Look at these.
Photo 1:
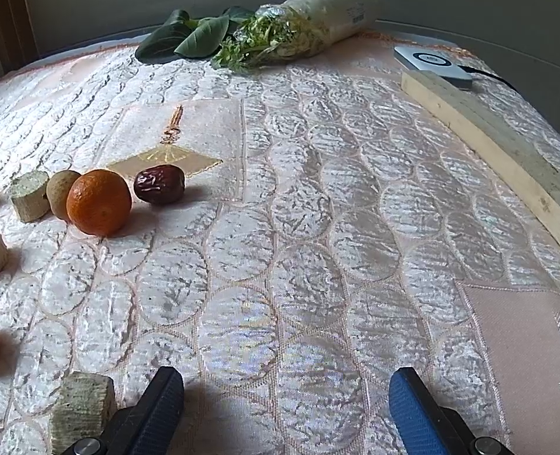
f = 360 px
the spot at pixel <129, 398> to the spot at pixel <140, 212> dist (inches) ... 4.0
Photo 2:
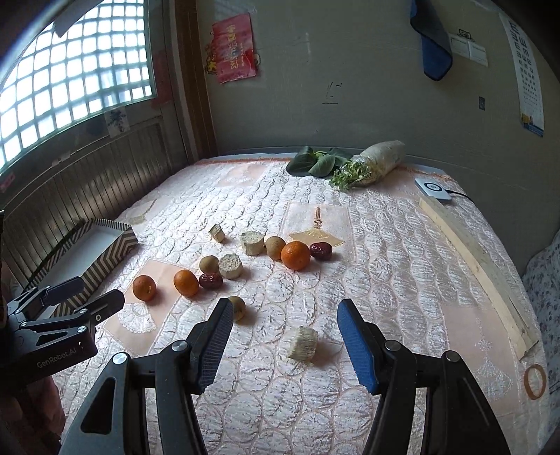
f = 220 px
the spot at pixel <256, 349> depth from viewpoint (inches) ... 7.1
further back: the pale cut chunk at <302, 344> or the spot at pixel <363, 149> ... spot at pixel <363, 149>
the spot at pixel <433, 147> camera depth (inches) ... 21.5
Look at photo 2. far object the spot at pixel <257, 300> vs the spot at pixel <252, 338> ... spot at pixel <257, 300>
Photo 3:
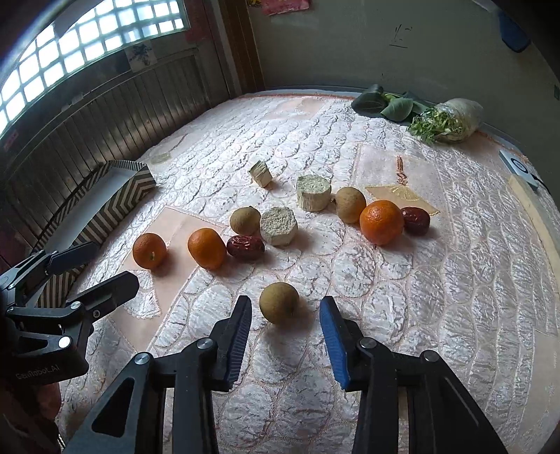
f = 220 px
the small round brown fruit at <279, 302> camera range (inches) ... 4.6
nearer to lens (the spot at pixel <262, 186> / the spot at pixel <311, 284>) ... spot at pixel <311, 284>
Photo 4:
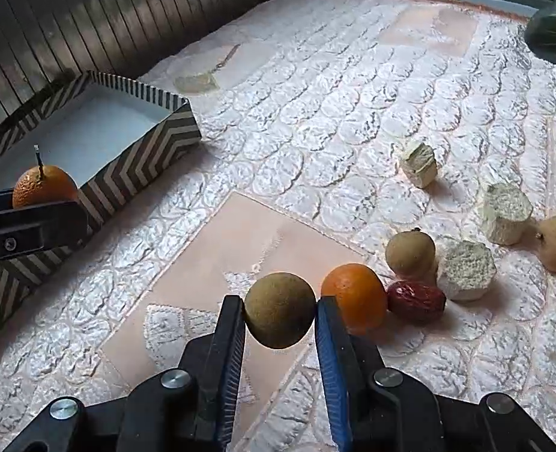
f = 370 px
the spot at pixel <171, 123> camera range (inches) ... 10.1
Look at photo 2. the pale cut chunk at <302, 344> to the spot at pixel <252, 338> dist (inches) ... 2.2
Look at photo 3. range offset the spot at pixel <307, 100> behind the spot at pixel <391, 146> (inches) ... 5.9
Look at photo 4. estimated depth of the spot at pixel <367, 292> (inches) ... 5.9
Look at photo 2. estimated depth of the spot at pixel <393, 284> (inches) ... 8.6
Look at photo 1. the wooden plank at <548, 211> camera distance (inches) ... 6.6
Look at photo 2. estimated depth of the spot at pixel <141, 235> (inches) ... 13.6
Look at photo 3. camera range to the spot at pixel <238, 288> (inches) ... 5.9
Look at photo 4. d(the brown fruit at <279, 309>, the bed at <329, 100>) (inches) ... 8.6
